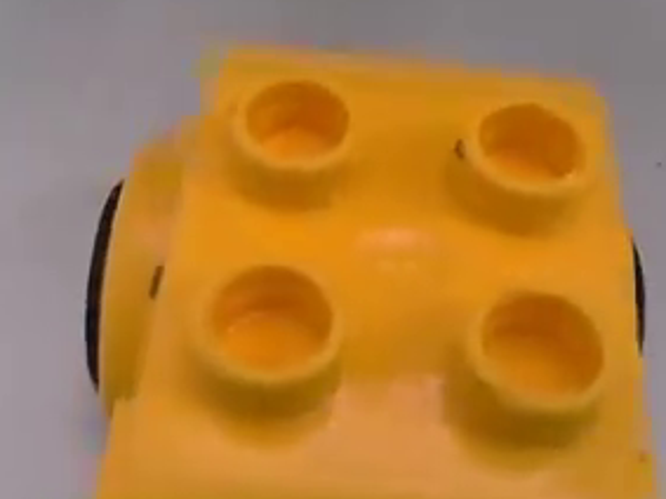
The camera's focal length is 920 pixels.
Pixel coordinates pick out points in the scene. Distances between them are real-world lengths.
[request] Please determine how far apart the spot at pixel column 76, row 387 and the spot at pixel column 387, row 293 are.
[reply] Close to 6.7 cm.
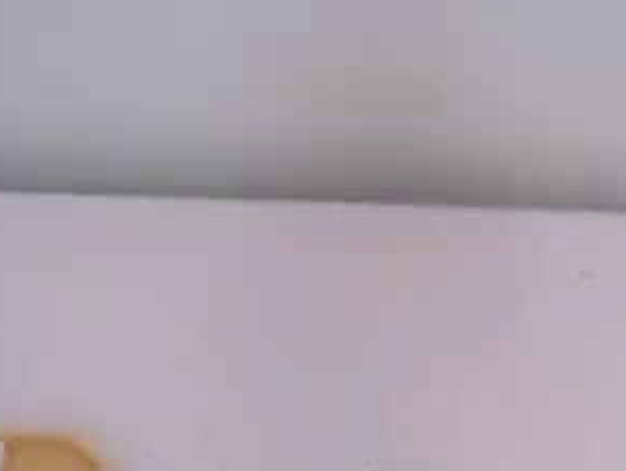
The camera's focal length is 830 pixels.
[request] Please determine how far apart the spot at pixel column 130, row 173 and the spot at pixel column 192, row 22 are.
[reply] Close to 11.6 cm.
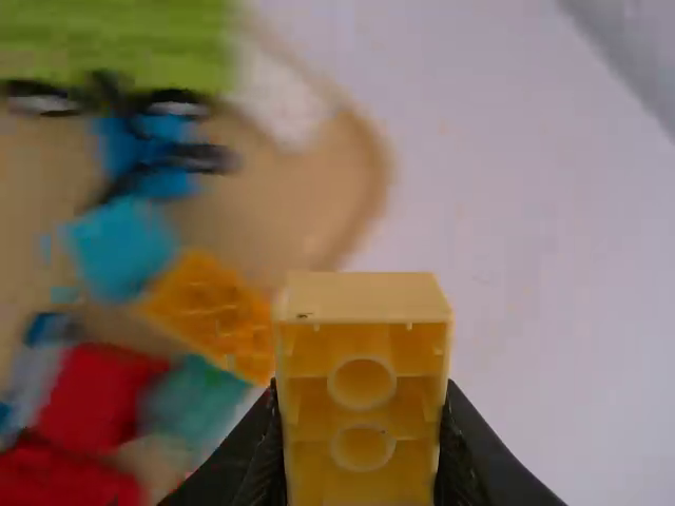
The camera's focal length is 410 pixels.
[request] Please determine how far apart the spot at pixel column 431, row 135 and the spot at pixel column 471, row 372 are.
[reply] Close to 13.8 cm.
